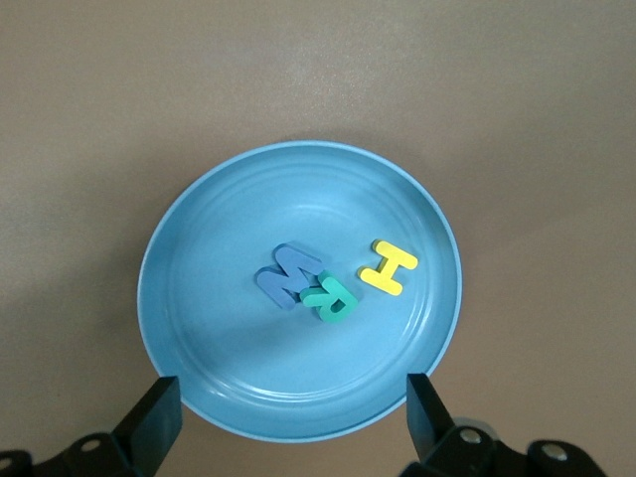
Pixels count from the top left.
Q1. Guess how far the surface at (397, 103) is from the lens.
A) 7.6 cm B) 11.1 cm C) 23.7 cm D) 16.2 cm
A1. C) 23.7 cm

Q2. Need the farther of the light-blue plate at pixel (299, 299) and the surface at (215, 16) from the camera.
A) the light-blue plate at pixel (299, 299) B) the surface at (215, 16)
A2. A) the light-blue plate at pixel (299, 299)

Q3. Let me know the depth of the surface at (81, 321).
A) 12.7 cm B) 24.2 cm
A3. B) 24.2 cm

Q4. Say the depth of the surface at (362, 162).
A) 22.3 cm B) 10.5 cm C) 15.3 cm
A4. A) 22.3 cm

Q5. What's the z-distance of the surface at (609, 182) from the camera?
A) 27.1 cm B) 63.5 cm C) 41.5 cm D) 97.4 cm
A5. A) 27.1 cm

